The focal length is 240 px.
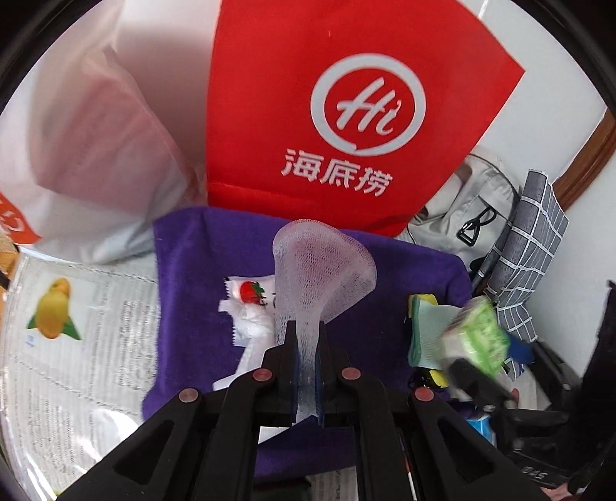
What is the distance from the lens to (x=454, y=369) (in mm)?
115

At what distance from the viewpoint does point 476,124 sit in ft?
0.43

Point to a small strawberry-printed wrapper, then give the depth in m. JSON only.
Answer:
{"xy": [250, 293], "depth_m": 0.188}

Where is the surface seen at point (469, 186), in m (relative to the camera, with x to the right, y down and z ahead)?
(0.194, -0.095, 0.216)

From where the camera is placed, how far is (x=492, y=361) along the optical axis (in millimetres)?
107

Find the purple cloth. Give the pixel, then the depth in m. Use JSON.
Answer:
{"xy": [193, 262], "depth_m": 0.172}

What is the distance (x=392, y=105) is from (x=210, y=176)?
0.526ft

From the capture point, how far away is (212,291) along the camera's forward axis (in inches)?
6.83

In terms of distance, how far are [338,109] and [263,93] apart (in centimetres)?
5.2

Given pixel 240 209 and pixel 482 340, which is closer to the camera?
pixel 482 340

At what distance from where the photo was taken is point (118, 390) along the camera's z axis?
0.13m

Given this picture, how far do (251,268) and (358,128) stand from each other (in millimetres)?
143

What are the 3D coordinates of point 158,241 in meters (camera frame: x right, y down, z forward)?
(-0.119, -0.021, 0.167)

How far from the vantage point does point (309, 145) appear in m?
0.16

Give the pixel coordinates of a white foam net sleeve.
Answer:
(322, 270)

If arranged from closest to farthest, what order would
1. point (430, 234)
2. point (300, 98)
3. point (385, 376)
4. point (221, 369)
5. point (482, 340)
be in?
point (482, 340)
point (300, 98)
point (221, 369)
point (385, 376)
point (430, 234)

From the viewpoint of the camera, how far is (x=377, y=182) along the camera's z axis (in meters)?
0.20

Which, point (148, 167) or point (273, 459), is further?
point (148, 167)

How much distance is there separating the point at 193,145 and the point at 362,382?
286 millimetres

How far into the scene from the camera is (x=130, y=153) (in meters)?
0.12
